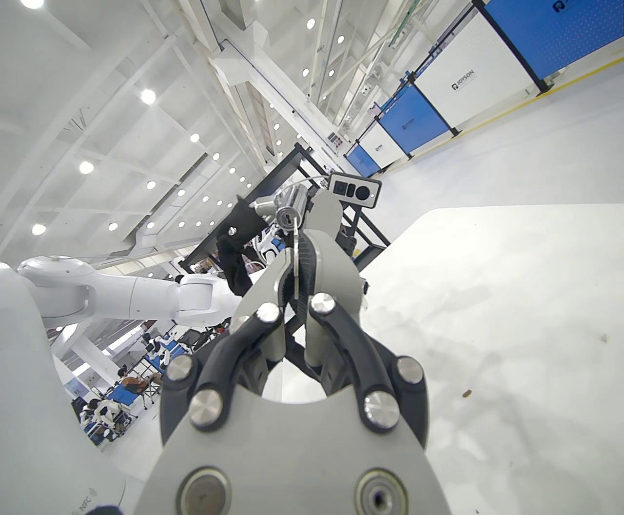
The distance from the camera to point (372, 298) is 54cm.
Seen from the camera, point (477, 465) lies at a depth of 18cm.
Point (482, 93) is at a depth of 295cm.
Seen from the camera, point (146, 439) lies at a depth of 297cm.
The image puts point (114, 474) at a depth of 29cm.
Taking depth into account, point (152, 132) and point (146, 439) are 474cm apart.
